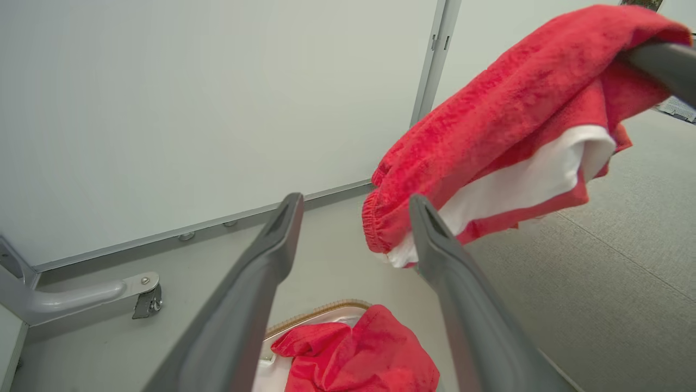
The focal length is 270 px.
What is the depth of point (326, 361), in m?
0.38
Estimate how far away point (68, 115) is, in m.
0.41
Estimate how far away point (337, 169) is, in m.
0.78
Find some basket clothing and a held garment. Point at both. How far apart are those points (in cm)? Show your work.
Basket clothing: at (359, 359), depth ~ 37.2 cm
Held garment: at (505, 120), depth ~ 14.7 cm
Difference across the image ~ 29.3 cm
Depth difference = 37.2 - 14.7 = 22.5 cm
Distance = sqrt(difference across the image**2 + depth difference**2) = sqrt(29.3**2 + 22.5**2) = 36.9 cm
